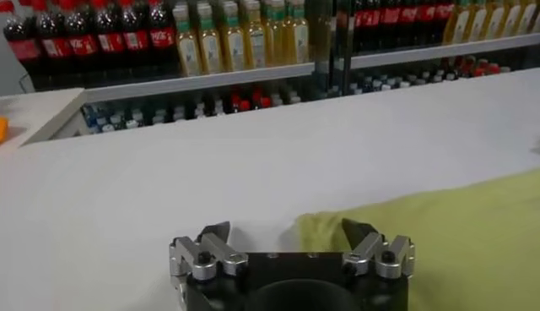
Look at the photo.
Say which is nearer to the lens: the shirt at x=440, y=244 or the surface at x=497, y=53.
The shirt at x=440, y=244.
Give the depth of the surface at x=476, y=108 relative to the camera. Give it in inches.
15.9 in.
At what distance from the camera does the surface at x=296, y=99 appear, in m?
1.045 m.
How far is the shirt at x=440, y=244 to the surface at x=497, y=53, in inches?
59.0 in.
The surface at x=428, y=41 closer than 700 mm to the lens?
No.
